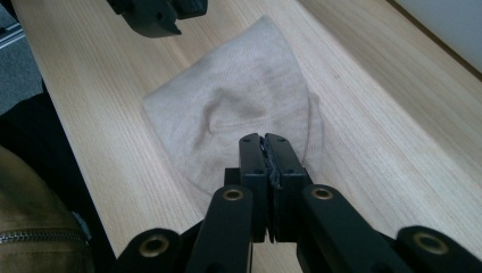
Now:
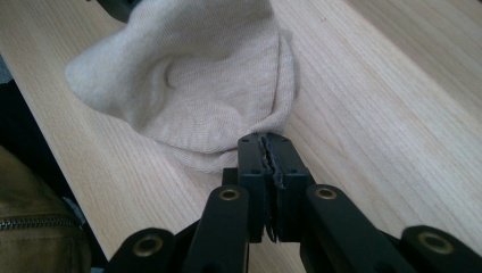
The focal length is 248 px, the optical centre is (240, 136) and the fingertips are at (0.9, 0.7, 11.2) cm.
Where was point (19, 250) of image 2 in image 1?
[33, 263]
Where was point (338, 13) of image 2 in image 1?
[349, 71]
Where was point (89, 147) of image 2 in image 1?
[117, 174]
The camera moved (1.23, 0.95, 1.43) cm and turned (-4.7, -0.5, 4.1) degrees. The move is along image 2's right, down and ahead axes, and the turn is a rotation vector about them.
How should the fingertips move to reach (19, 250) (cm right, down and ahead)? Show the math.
Match in image 1: (33, 263)
Lens distortion: small
Without the rotation = (33, 263) rotated by (4.7, 0.5, -4.1) degrees = (53, 251)
Shift in x = 53 − 19 = 34 px
Pixels from centre = 53 − 240 = -187 px
Depth = (focal length × move right − pixels from centre × move ahead) ÷ shift = (248 × 1.23 − (-187) × 1.43) ÷ 34 = (305.04 − (-267.41)) ÷ 34 = 572.45 ÷ 34 = 16.8 cm
Right of the camera ≈ -15.1 cm
Down from the camera ≈ 7.8 cm
From the fingertips = (right, down, depth) − fingertips = (-15.1, 7.8, 16.8) − (0.9, 0.7, 11.2) = (-16.0, 7.1, 5.6) cm
Between the fingers? no
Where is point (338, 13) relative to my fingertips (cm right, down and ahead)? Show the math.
Match in image 1: (349, 71)
Lens distortion: small
Without the rotation = (349, 71) rotated by (4.7, 0.5, -4.1) degrees = (349, 40)
Shift in y = 40 − 13 = 27 px
Pixels from centre = 40 − 136 = -96 px
Depth = (focal length × move down − pixels from centre × move ahead) ÷ shift = (248 × 0.95 − (-96) × 1.43) ÷ 27 = (235.6 − (-137.28)) ÷ 27 = 372.88 ÷ 27 = 13.8 cm
Right of the camera = (x − centre x) × depth ÷ focal length = (338 − 240) × 13.8 ÷ 248 = 5.5 cm
Down from the camera = (y − centre y) × depth ÷ focal length = (13 − 136) × 13.8 ÷ 248 = -6.8 cm
From the fingertips = (right, down, depth) − fingertips = (5.5, -6.8, 13.8) − (0.9, 0.7, 11.2) = (4.6, -7.5, 2.6) cm
Between the fingers? no
